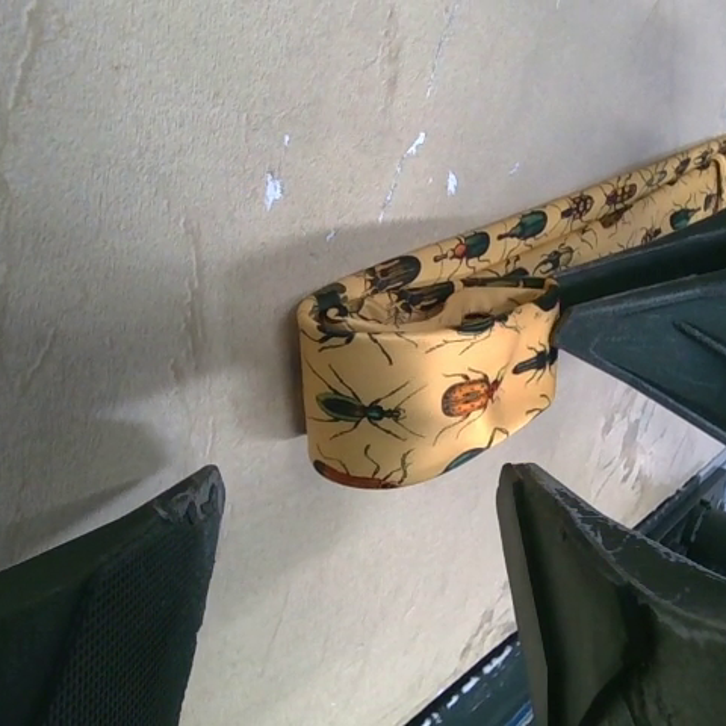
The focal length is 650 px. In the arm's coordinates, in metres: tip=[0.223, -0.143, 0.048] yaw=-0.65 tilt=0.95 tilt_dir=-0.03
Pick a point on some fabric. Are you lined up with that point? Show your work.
Fabric: at (427, 351)
Spot straight below the gripper: (260, 427)
Gap right in the picture ≈ 0.020 m
Gap up in the picture ≈ 0.025 m
Picture right, in the arm's axes = (cos(yaw), sin(yaw)) = (cos(-0.65), sin(-0.65)) = (0.796, -0.605)
Picture up, in the arm's axes = (-sin(yaw), cos(yaw)) = (0.605, 0.796)
Move = gap right × picture right + gap up × picture up = 0.020 × (0.796, -0.605) + 0.025 × (0.605, 0.796) = (0.031, 0.008) m
New position = tip + move = (0.223, -0.143) + (0.031, 0.008) = (0.254, -0.135) m
Length of the move = √(0.031² + 0.008²) = 0.032 m
Lined up (within 0.02 m)? 0.032 ≥ 0.02, so no
